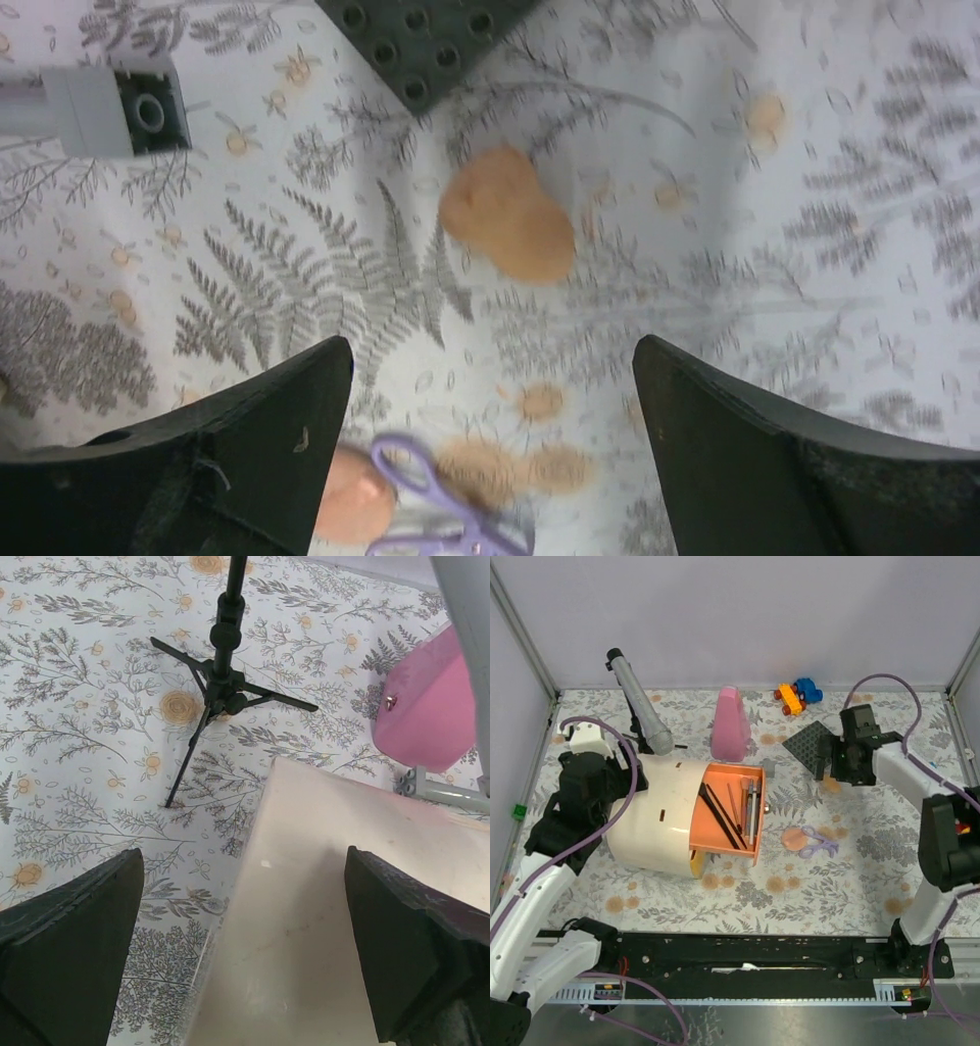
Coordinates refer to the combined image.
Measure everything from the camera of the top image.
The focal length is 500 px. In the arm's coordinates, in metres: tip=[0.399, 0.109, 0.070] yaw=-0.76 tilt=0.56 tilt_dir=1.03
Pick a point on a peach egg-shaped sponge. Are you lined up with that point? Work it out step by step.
Peach egg-shaped sponge: at (508, 228)
Spot straight below the gripper: (515, 276)
Offset right in the image ≈ 0.002 m
Offset up in the image ≈ 0.028 m
Image right, in the arm's axes = (cos(yaw), sin(yaw)) = (cos(-0.76), sin(-0.76)) = (0.725, -0.689)
Image up, in the arm's axes = (-sin(yaw), cos(yaw)) = (0.689, 0.725)
Move = offset right × image right + offset up × image up = 0.002 × (0.725, -0.689) + 0.028 × (0.689, 0.725) = (0.021, 0.019) m
Goal = tip + move = (0.399, 0.109) + (0.021, 0.019) = (0.420, 0.128) m
Length of the move = √(0.021² + 0.019²) = 0.028 m
Lined up (within 0.02 m)? 0.028 ≥ 0.02, so no
